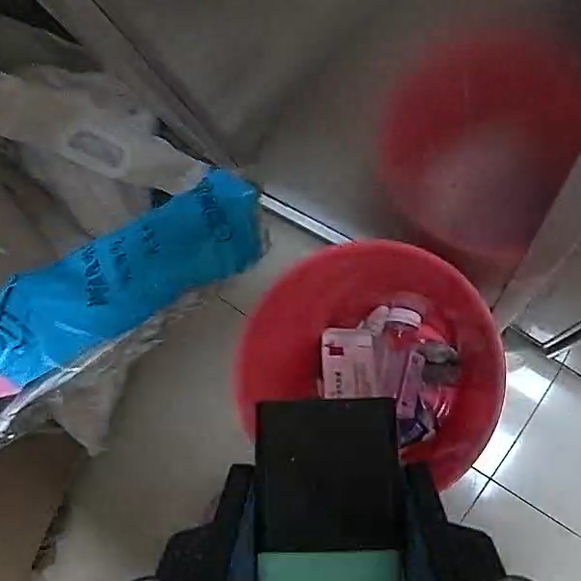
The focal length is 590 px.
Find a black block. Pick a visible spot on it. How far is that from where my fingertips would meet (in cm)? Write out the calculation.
Where the fingertips would meet: pixel (333, 493), depth ≈ 12.9 cm
Black block: pixel (326, 473), depth ≈ 10.1 cm
Ahead = object depth − fingertip depth = 10.1 − 12.9 = -2.8 cm
Right of the fingertips ≈ -0.2 cm
Down from the fingertips ≈ -1.2 cm
Distance = √(ahead² + right² + down²) = √((-2.8)² + (-0.2)² + (-1.2)²) = 3.1 cm
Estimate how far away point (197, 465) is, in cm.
69.5
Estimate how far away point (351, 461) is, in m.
0.102
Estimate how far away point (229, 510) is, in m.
0.096
